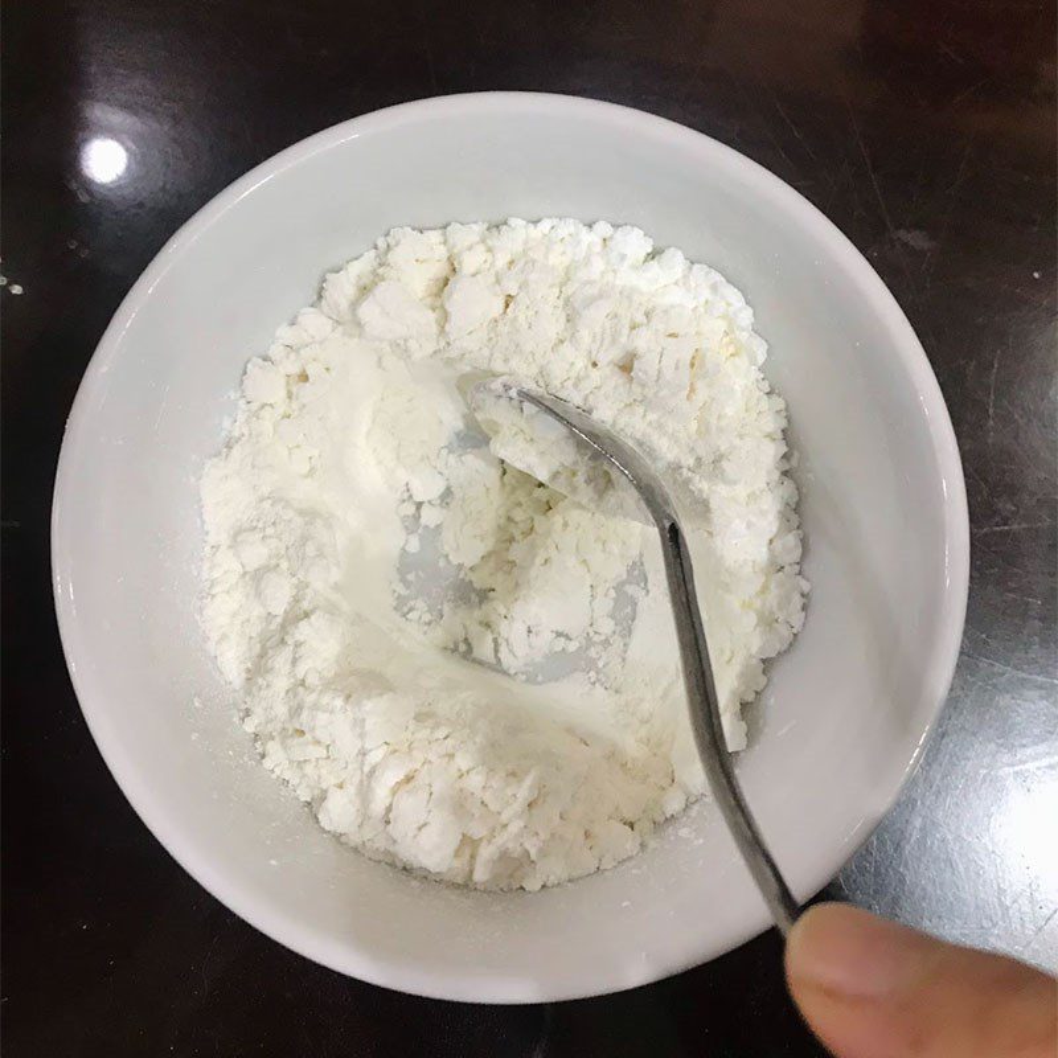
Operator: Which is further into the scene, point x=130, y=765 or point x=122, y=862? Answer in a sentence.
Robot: In terms of distance to the camera, between point x=130, y=765 and point x=122, y=862 the larger belongs to point x=122, y=862.
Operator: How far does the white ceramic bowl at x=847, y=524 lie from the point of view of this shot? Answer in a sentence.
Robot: From where the picture was taken, the white ceramic bowl at x=847, y=524 is about 242 millimetres away.
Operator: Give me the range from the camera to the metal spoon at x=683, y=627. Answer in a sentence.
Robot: By my estimate, the metal spoon at x=683, y=627 is 237 millimetres from the camera.
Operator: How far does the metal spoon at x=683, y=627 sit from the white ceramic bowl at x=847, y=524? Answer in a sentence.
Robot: The straight-line distance between the white ceramic bowl at x=847, y=524 and the metal spoon at x=683, y=627 is 33 millimetres.
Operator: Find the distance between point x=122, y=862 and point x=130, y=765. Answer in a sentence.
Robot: Measured in 3D, the distance from point x=122, y=862 to point x=130, y=765 is 50 millimetres.
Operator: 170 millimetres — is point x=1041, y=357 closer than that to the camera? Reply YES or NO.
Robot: NO
